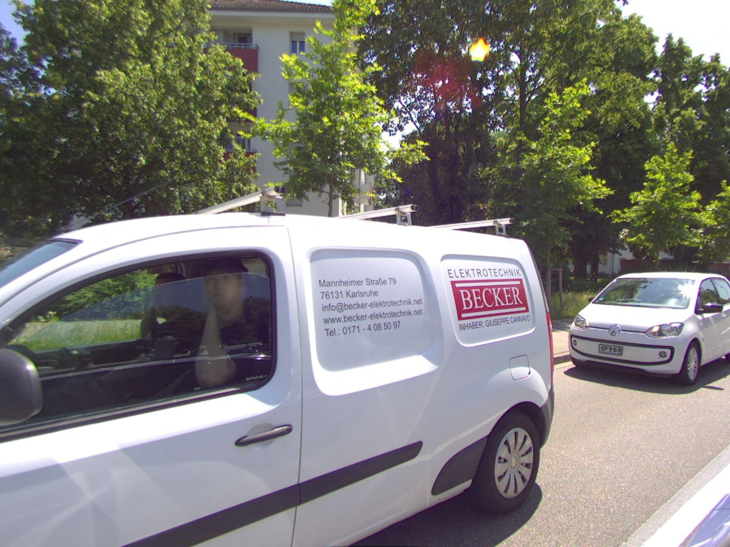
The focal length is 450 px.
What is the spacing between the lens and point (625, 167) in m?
24.8

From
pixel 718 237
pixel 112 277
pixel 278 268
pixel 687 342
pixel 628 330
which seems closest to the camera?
pixel 112 277

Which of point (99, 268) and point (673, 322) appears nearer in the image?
point (99, 268)

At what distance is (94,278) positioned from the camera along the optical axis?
5.17 ft

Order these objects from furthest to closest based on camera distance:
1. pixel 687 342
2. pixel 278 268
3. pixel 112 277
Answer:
pixel 687 342 → pixel 278 268 → pixel 112 277

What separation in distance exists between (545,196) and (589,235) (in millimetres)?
16655

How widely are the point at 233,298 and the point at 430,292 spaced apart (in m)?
1.05

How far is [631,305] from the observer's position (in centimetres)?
646

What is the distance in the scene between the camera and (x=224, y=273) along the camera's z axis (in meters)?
2.12

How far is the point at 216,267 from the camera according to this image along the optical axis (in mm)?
2044

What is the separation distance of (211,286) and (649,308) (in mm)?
6428

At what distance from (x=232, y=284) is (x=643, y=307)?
20.7 ft

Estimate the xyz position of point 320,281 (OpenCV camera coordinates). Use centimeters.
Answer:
(-20, 4, 208)

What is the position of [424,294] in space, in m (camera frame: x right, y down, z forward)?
(0.33, 0.11, 2.48)

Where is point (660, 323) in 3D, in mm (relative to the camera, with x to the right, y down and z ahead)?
(3919, 642, 5896)

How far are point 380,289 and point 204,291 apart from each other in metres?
0.88

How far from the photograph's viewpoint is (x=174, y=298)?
1734mm

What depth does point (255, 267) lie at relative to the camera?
2.09 metres

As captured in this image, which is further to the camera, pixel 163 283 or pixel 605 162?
pixel 605 162

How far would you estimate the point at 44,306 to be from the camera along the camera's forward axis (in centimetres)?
152

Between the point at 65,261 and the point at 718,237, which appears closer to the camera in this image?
the point at 65,261

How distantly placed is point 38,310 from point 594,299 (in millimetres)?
7401

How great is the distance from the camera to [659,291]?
767 centimetres
